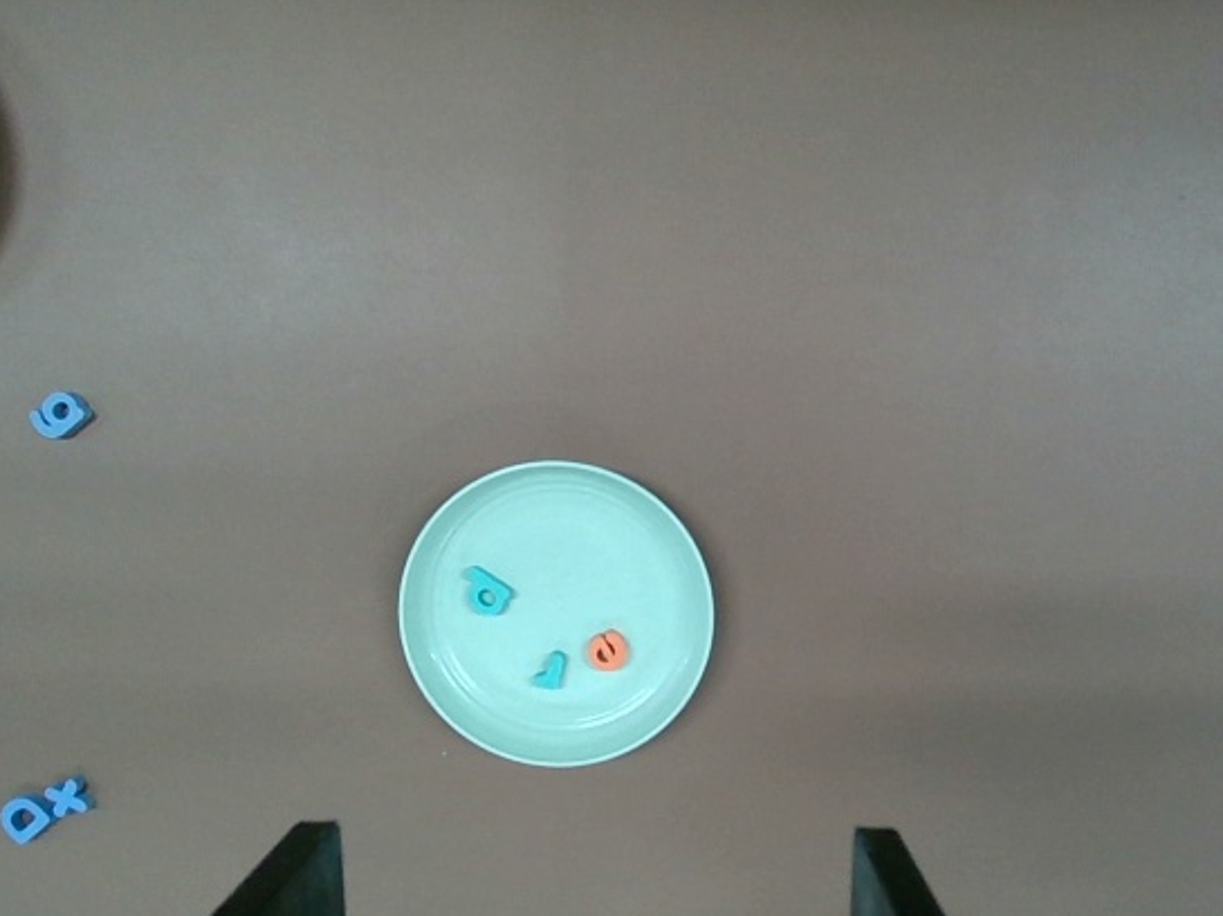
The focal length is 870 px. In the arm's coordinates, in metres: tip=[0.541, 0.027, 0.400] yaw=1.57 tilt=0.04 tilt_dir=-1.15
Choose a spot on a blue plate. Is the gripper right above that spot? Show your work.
Blue plate: at (550, 555)
Spot straight below the gripper: (660, 544)
Offset right in the picture ≈ -0.071 m
Offset up in the picture ≈ -0.008 m
Picture right, in the arm's axes = (cos(yaw), sin(yaw)) = (cos(1.57), sin(1.57)) = (0.001, 1.000)
Picture up, in the arm's axes = (-sin(yaw), cos(yaw)) = (-1.000, 0.001)
Move = offset right * picture right + offset up * picture up = -0.071 * (0.001, 1.000) + (-0.008) * (-1.000, 0.001) = (0.008, -0.071) m
New position = tip + move = (0.541, 0.027) + (0.008, -0.071) = (0.549, -0.044) m
Distance to move = sqrt(0.008^2 + (-0.071)^2) = 0.071 m
Lined up (within 0.02 m)? 0.071 >= 0.02, so no
